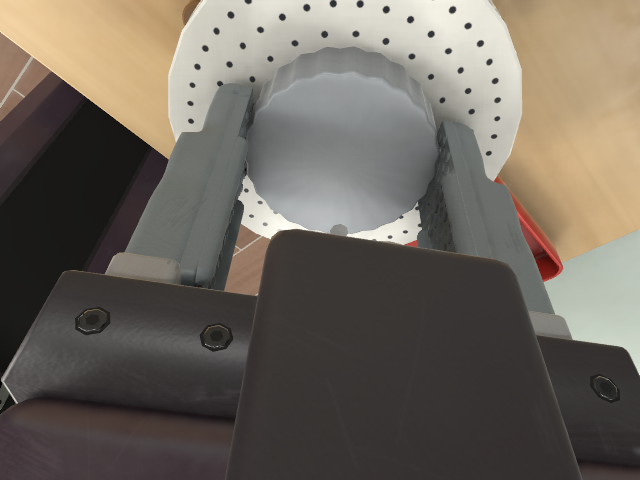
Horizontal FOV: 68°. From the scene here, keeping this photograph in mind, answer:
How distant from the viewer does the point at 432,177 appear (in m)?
0.145

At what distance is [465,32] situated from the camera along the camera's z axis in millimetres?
130

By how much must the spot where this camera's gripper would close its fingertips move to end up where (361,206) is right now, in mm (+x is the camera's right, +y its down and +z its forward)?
(7, 22, 0)

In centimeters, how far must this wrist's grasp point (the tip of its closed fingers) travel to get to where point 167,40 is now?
15.0

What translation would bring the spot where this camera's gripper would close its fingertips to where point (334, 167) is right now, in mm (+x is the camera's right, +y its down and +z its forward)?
(-2, 10, -10)

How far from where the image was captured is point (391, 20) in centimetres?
12.9

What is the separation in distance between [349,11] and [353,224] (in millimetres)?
66

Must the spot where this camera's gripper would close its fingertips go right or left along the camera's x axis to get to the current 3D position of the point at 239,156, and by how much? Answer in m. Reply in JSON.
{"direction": "left", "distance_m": 0.027}

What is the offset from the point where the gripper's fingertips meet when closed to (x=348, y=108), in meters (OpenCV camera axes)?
(0.001, -0.004, -0.024)

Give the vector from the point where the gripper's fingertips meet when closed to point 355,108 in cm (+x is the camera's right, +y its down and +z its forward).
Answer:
(0.3, -0.4, -2.5)

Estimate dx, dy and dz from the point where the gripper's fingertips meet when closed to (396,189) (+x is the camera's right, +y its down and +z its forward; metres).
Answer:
(0.017, 0.017, -0.006)

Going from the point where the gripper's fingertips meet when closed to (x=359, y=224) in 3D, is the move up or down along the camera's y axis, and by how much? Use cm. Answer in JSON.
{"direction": "down", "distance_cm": 2.7}

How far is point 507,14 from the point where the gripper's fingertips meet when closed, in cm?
14.1

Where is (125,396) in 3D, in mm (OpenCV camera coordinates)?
(-25, 20, 61)

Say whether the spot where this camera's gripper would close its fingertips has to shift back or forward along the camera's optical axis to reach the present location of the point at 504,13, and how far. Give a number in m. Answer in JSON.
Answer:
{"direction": "forward", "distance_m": 0.078}

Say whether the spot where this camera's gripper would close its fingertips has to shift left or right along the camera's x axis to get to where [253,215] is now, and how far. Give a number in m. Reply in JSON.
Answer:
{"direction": "left", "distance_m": 0.032}

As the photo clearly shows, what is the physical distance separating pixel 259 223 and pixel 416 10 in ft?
0.309

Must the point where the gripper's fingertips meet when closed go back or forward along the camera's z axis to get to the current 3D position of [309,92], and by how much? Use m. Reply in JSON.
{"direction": "back", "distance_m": 0.027}

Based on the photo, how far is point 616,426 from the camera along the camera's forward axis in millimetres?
70

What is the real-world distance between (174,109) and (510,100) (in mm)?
105
